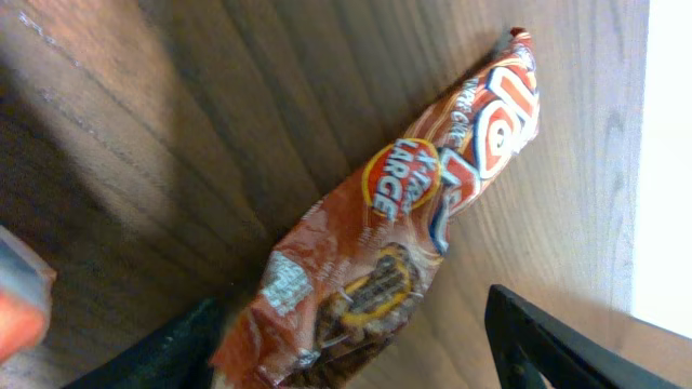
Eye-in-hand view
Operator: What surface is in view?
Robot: It is a brown wooden surface with visible grain lines.
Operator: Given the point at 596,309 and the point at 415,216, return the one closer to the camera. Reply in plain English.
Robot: The point at 415,216 sits closer.
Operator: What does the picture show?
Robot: A crumpled, shiny reddish-brown wrapper with white and yellow lettering lies on a wooden surface, with dark gripper tips at the bottom edge.
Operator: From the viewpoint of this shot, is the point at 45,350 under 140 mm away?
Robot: yep
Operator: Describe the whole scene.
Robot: A shiny reddish-brown wrapper with printed lettering, including the word "LARGE", lies on a brown wooden surface. Two dark, blurry gripper tips reach in from the bottom, and part of a white and orange-red object shows at the left edge. The upper right corner is a bright, pale area beyond the wood.
